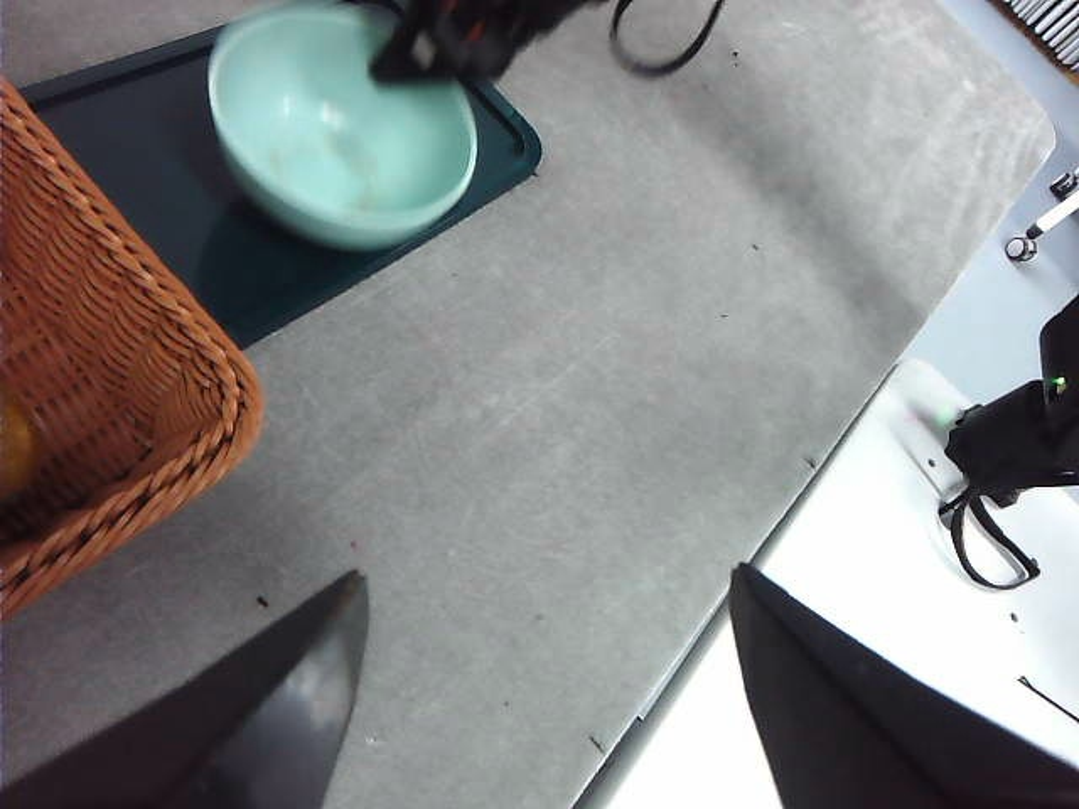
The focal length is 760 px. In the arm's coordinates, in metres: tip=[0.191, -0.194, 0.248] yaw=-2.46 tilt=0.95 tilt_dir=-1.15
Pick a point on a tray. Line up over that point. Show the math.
Tray: pixel (270, 253)
Going straight down, the gripper lands at: (365, 759)
Error right in the image ≈ -0.078 m
Error up in the image ≈ 0.226 m
Image right, in the arm's axes = (cos(yaw), sin(yaw)) = (cos(-2.46), sin(-2.46)) = (-0.777, -0.630)
Image up, in the arm's axes = (-sin(yaw), cos(yaw)) = (0.630, -0.777)
Move = error right × image right + error up × image up = -0.078 × (-0.777, -0.630) + 0.226 × (0.630, -0.777) = (0.203, -0.126) m
Goal = tip + move = (0.191, -0.194) + (0.203, -0.126) = (0.394, -0.320) m
Distance to move = √(0.203² + (-0.126)²) = 0.239 m
Lined up already (within 0.02 m)? 0.239 ≥ 0.02, so no
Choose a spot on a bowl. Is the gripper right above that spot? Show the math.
Bowl: pixel (343, 125)
Going straight down, the gripper lands at: (365, 759)
Error right in the image ≈ -0.056 m
Error up in the image ≈ 0.304 m
Image right, in the arm's axes = (cos(yaw), sin(yaw)) = (cos(-2.46), sin(-2.46)) = (-0.777, -0.630)
Image up, in the arm's axes = (-sin(yaw), cos(yaw)) = (0.630, -0.777)
Move = error right × image right + error up × image up = -0.056 × (-0.777, -0.630) + 0.304 × (0.630, -0.777) = (0.235, -0.201) m
Goal = tip + move = (0.191, -0.194) + (0.235, -0.201) = (0.426, -0.395) m
Distance to move = √(0.235² + (-0.201)²) = 0.309 m
Lined up (within 0.02 m)? 0.309 ≥ 0.02, so no
